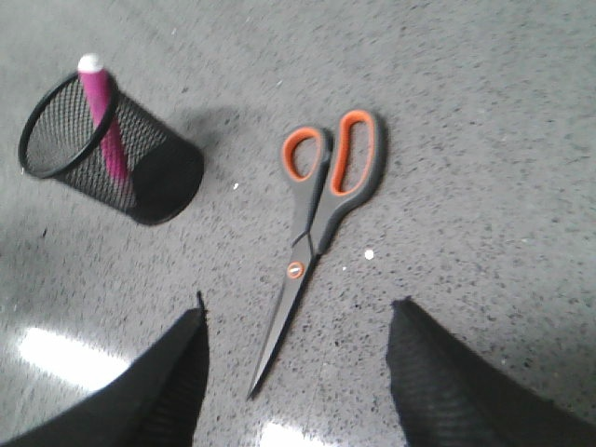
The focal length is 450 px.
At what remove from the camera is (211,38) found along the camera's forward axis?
442 millimetres

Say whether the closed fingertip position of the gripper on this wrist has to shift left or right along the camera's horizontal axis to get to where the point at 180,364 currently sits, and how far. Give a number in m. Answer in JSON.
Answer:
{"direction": "left", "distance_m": 0.024}

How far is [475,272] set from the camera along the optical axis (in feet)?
0.788

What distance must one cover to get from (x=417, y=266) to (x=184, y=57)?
32.0 cm

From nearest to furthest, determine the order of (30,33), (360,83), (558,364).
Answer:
1. (558,364)
2. (360,83)
3. (30,33)

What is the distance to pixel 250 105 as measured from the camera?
0.376m

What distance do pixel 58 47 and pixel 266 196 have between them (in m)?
0.433

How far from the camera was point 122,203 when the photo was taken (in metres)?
0.344

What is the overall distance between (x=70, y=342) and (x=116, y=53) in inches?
12.57

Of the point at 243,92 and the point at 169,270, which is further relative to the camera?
the point at 243,92

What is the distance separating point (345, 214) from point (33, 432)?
0.233 metres

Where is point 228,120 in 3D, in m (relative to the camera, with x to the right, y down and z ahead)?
(-0.061, -0.078, 0.380)

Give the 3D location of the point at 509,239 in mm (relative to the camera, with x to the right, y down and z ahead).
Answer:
(109, 14, 239)

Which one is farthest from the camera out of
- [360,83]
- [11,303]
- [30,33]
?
[30,33]

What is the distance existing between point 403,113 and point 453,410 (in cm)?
25.1

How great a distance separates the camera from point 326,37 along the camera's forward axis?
0.369 metres

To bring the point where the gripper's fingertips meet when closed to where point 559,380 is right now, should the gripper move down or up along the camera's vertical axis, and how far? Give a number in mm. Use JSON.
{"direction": "down", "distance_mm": 43}

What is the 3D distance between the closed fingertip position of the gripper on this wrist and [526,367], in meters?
0.146

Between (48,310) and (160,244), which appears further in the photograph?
(48,310)

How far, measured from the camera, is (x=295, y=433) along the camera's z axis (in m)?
0.248

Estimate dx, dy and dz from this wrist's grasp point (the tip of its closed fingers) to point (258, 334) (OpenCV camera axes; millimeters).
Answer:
(-27, 43, 165)

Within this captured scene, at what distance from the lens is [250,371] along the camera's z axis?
27.5 cm

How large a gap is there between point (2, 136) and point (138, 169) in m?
0.335

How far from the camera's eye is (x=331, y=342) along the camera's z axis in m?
0.260

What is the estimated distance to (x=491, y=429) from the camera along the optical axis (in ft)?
0.207

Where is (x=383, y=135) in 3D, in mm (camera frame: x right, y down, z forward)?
(53, -51, 296)

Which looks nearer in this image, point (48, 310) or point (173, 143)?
point (173, 143)
